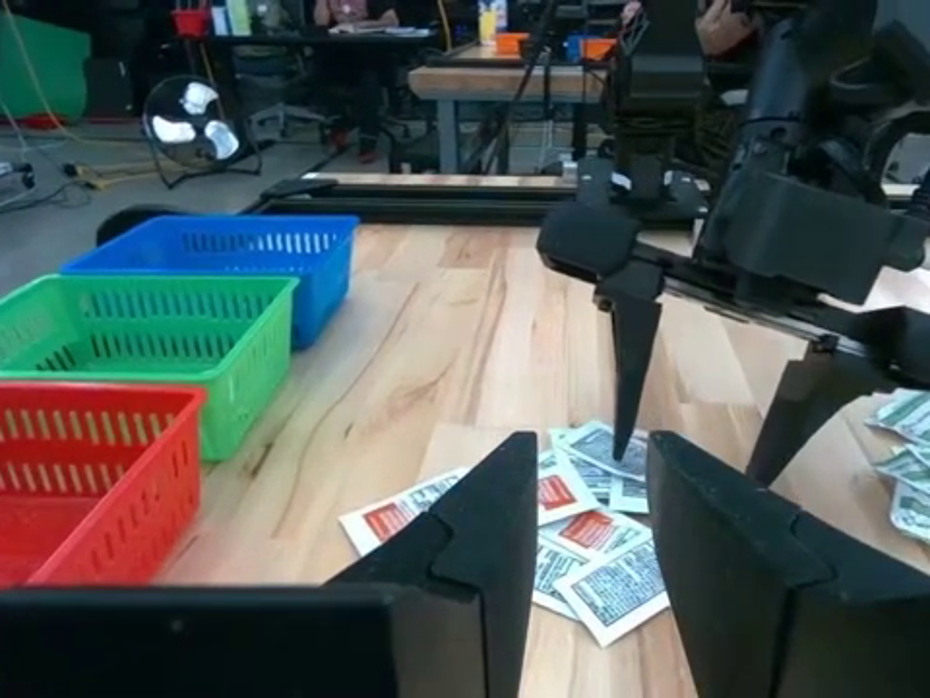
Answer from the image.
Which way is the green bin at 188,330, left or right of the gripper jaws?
left
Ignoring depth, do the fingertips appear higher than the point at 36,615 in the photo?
yes
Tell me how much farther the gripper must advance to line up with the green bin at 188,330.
258 mm
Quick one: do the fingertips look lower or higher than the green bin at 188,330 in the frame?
lower
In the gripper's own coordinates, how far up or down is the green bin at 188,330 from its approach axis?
58 mm down
